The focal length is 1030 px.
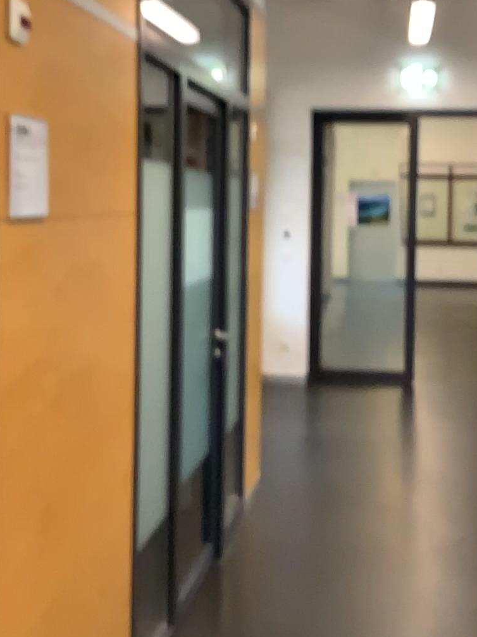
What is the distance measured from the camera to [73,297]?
252cm

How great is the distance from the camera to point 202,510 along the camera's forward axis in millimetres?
4507

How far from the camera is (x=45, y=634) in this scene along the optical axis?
2.39m

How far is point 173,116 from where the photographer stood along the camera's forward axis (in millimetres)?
3971

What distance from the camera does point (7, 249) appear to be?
6.79 feet

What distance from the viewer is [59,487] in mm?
2472

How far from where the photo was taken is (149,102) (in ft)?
12.3

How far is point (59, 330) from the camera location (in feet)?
7.89
